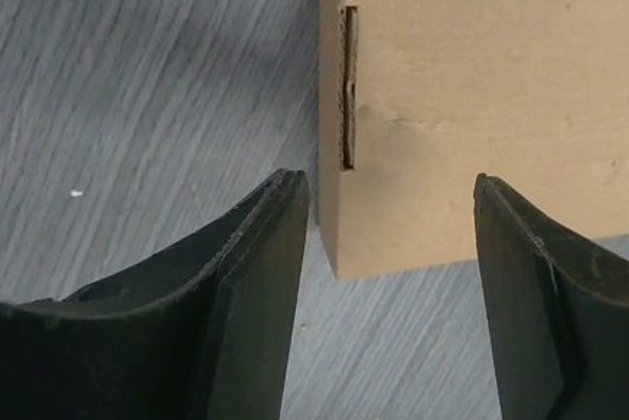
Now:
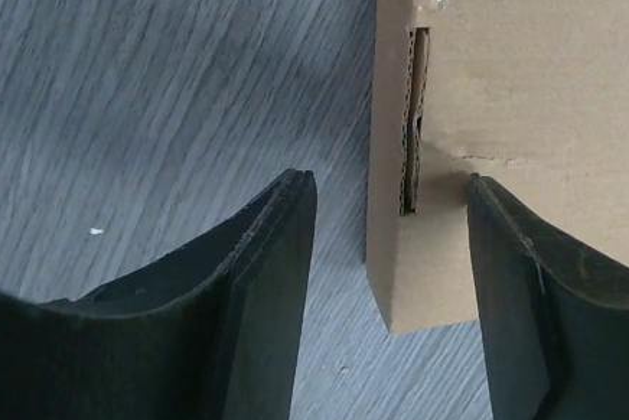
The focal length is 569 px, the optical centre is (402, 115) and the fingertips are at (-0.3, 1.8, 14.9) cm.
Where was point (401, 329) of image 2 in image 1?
[347, 276]
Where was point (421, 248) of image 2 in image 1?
[361, 202]
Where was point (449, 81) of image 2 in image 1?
[377, 53]
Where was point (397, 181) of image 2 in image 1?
[336, 140]
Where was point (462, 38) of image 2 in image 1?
[386, 15]
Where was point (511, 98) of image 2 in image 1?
[433, 69]
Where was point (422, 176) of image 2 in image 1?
[358, 136]
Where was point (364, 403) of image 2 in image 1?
[324, 360]
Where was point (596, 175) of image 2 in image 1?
[515, 138]
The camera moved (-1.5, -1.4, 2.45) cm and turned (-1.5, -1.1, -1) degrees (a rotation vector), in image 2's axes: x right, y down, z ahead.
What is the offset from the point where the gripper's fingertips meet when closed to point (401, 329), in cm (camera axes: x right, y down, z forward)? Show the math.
Match in image 1: (347, 276)
Lens distortion: small
With the camera's turn undone = (347, 276) rotated by (1.5, 1.1, 1) degrees = (356, 259)
Shift in y = 259 - 329 = -70 px
Pixels from centre = 259 - 115 = 144 px
Depth = (focal length · move down - pixels from centre · move ahead) / shift = (569 · (-1.4) - 144 · 2.45) / (-70) = (-796.6 - 352.8) / (-70) = -1149.4 / (-70) = 16.4 cm
Right of the camera = (x - centre x) · depth / focal length = (401 - 402) · 16.4 / 569 = 0.0 cm
Down from the camera = (y - centre y) · depth / focal length = (329 - 115) · 16.4 / 569 = 6.2 cm
Offset = (right, down, depth) - fingertips = (0.0, 6.2, 16.4) - (-0.3, 1.8, 14.9) = (0.3, 4.4, 1.5) cm
If I closed now, would that point be between the fingertips? no
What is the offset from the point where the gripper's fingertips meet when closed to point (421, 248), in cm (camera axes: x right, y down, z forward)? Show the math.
Match in image 1: (361, 202)
Lens distortion: small
With the camera's turn undone = (361, 202) rotated by (1.5, 1.1, 1) degrees = (371, 186)
Shift in y = 186 - 248 = -62 px
Pixels from centre = 186 - 115 = 71 px
Depth = (focal length · move down - pixels from centre · move ahead) / shift = (569 · (-1.4) - 71 · 2.45) / (-62) = (-796.6 - 173.95) / (-62) = -970.55 / (-62) = 15.7 cm
Right of the camera = (x - centre x) · depth / focal length = (421 - 402) · 15.7 / 569 = 0.5 cm
Down from the camera = (y - centre y) · depth / focal length = (248 - 115) · 15.7 / 569 = 3.7 cm
Offset = (right, down, depth) - fingertips = (0.5, 3.7, 15.7) - (-0.3, 1.8, 14.9) = (0.8, 1.9, 0.8) cm
If I closed now, would that point be between the fingertips? maybe
